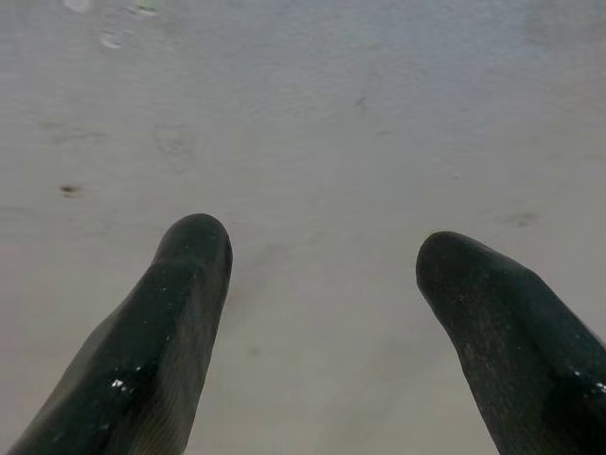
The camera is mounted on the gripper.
Compute the depth of the spot at (120, 131) in camera coordinates.
1. 98 mm
2. 141 mm
3. 294 mm
4. 204 mm
3
Report the depth value at the spot at (345, 358).
1. 723 mm
2. 456 mm
3. 1145 mm
2
Of the two, the spot at (89, 154) and the spot at (488, 283), which one is farther back?
1. the spot at (89, 154)
2. the spot at (488, 283)
1
What distance separates the spot at (504, 108) from the camera?
1. 433 mm
2. 649 mm
3. 289 mm
3
